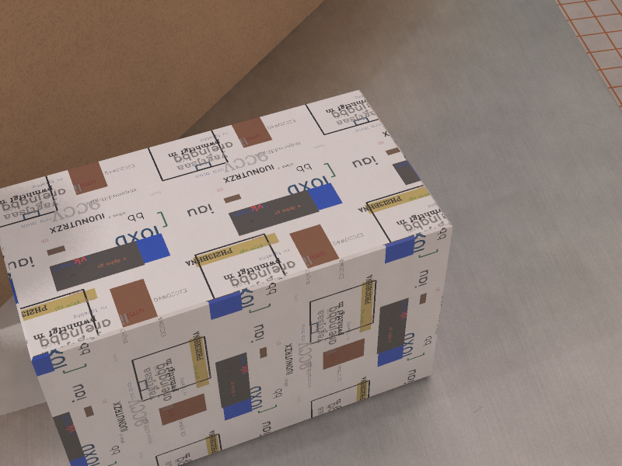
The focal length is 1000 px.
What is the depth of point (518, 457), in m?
0.34
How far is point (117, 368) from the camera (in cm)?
28.4
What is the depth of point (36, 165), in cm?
36.4
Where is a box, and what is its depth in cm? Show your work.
Pixel: (225, 283)
Edges: (26, 344), (452, 227)
Size in pixels = √((452 − 26)² + (344 − 227)²) = 442 px
True size ≈ 12.6 cm
Depth = focal length × true size / size in pixels = 1000 × 12.6 / 442 = 28.5 cm
